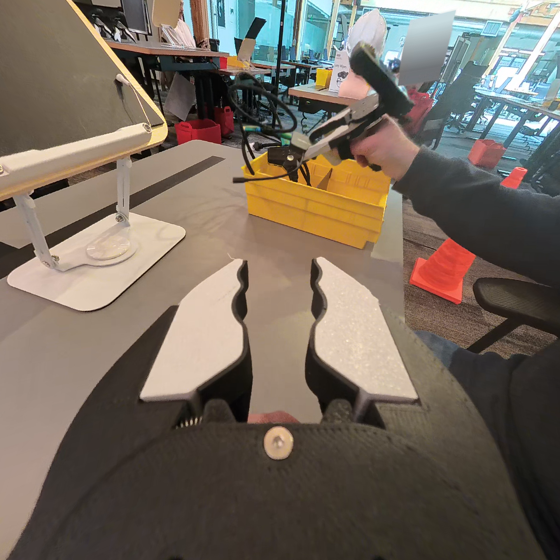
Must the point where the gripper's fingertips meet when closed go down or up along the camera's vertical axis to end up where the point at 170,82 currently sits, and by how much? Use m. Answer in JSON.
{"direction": "up", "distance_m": 2.571}

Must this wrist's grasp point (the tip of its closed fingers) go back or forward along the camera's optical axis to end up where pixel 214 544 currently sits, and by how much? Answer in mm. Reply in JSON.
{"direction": "back", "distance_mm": 105}

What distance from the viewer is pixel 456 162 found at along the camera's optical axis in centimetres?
37.8

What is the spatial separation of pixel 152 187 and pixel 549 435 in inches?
30.10

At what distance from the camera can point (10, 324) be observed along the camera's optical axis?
0.293m

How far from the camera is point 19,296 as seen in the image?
1.060ft

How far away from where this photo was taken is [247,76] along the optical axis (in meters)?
2.298

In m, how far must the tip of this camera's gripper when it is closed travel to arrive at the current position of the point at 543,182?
2.973

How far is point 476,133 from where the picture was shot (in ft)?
15.963

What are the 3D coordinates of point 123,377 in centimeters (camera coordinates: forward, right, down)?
(6.6, -4.4, 2.7)

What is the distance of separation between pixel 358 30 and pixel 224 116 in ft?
7.610

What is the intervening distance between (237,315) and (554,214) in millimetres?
486

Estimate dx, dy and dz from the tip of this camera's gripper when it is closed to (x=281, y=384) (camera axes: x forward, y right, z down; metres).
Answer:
(0.133, 0.002, 0.133)

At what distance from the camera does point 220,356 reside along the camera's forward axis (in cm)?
7.2

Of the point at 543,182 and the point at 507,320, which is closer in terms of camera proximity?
the point at 507,320

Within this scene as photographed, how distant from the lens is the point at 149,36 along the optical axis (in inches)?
106.39

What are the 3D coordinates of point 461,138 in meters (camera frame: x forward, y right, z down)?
(4.618, 3.569, -2.778)

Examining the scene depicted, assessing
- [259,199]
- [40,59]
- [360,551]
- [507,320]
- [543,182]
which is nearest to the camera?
[360,551]

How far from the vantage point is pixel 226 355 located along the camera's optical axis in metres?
0.072

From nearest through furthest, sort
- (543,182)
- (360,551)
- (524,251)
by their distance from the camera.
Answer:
(360,551)
(524,251)
(543,182)

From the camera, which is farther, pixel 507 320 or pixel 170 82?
pixel 170 82

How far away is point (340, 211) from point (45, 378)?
1.553 feet

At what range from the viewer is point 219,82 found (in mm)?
2931

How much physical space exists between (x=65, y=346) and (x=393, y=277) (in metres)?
0.497

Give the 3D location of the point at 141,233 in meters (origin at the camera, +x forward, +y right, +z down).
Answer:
(0.443, -0.261, -0.088)

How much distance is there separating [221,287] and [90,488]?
0.225 ft
